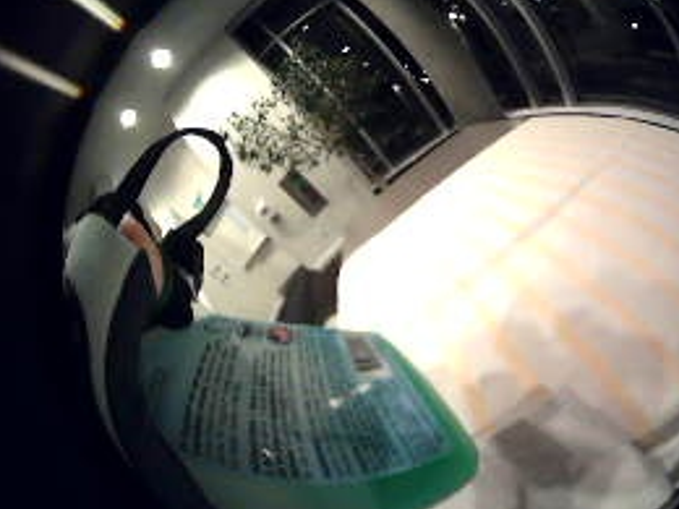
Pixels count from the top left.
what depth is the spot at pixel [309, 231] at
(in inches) Around 67.1 in.
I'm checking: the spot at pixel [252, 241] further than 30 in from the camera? Yep.
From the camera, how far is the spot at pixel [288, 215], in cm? Around 168.1 cm.
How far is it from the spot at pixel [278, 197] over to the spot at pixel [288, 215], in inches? Around 7.0 in.
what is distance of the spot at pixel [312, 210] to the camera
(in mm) Around 1638 mm.
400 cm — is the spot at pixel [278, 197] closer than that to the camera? Yep.
